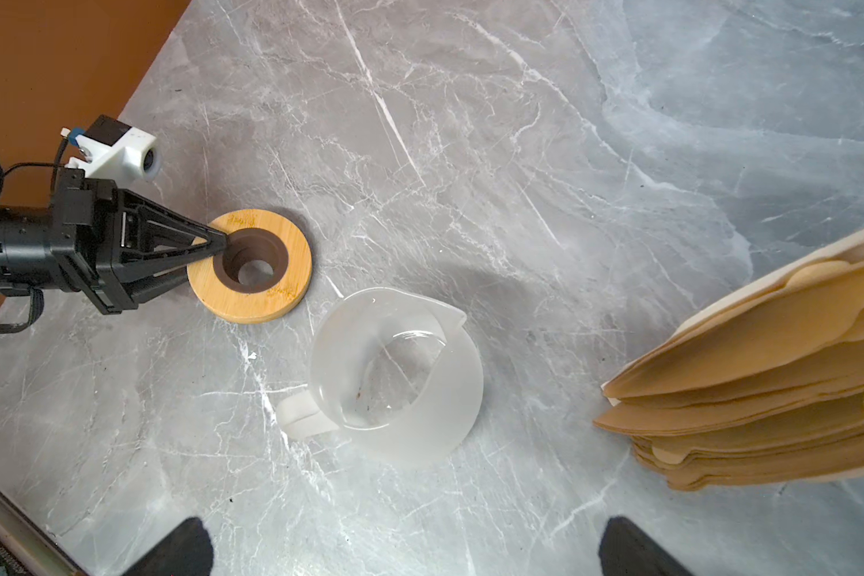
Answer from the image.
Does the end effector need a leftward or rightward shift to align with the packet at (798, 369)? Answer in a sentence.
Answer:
Measured against the claw, the packet at (798, 369) lies right.
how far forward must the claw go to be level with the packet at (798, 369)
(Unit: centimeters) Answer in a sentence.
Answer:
The approach-axis offset between the TCP and the packet at (798, 369) is 6.9 centimeters.
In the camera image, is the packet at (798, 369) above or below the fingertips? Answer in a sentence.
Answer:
The packet at (798, 369) appears above the fingertips in the camera image.
